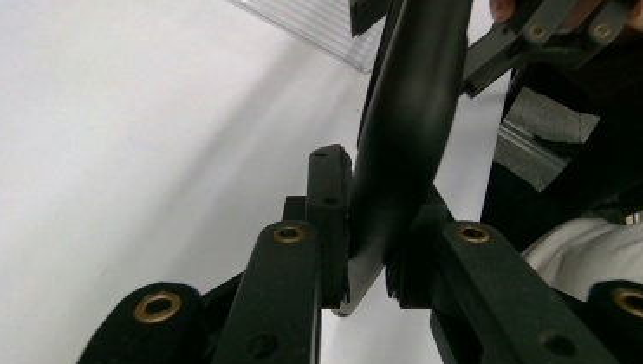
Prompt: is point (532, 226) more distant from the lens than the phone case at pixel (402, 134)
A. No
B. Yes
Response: B

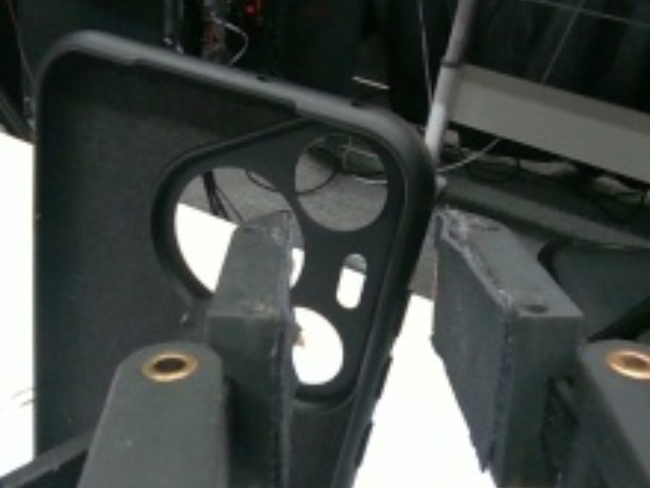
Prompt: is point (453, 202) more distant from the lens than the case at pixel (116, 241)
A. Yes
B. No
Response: A

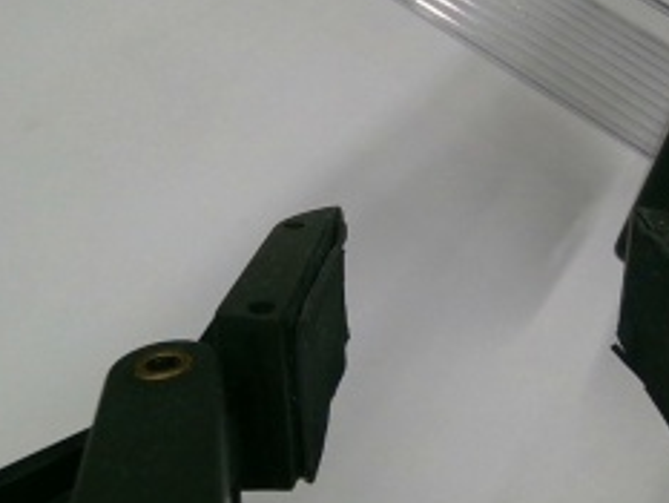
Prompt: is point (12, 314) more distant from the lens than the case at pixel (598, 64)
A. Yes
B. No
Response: B

